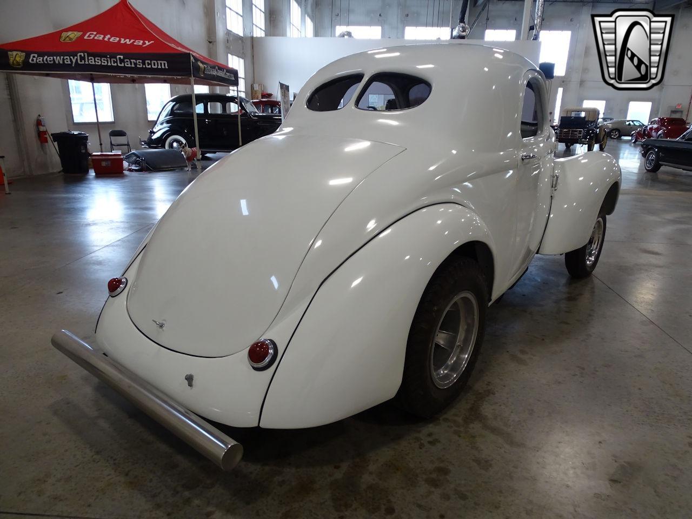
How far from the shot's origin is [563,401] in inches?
82.9

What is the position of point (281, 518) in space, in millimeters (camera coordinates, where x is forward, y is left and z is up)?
(1457, 208, -841)

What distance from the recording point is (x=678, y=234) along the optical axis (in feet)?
17.8

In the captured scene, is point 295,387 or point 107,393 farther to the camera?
point 107,393

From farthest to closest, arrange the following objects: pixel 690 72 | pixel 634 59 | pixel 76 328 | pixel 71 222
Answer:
pixel 690 72 > pixel 634 59 > pixel 71 222 > pixel 76 328

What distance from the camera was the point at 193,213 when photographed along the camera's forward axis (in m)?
1.93

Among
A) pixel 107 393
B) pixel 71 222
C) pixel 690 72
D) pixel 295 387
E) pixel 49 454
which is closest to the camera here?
pixel 295 387

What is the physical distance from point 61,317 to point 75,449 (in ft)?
4.70

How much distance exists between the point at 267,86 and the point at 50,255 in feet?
63.7

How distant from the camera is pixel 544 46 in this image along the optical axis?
28500 millimetres

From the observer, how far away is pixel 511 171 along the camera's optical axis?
235cm

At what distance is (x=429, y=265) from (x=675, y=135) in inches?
818

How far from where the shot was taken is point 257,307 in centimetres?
160

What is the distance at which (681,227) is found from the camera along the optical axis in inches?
228

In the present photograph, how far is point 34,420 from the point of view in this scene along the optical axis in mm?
1929

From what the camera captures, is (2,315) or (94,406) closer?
(94,406)

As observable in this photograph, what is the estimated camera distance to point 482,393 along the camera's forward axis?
7.09 feet

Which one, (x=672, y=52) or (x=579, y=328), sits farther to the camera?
(x=672, y=52)

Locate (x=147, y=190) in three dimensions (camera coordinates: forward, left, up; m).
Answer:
(7.96, 3.53, 1.22)

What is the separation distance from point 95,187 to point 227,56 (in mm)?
11933

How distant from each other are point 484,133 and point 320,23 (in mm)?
32433

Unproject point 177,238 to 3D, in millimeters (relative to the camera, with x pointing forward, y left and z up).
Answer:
(1892, 711, 90)

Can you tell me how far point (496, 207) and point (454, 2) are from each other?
103ft
